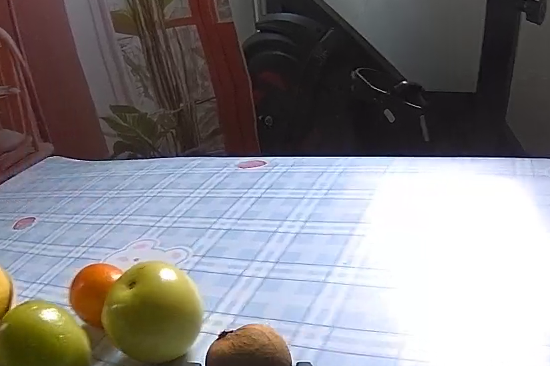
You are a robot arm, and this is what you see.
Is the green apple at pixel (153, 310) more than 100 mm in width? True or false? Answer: False
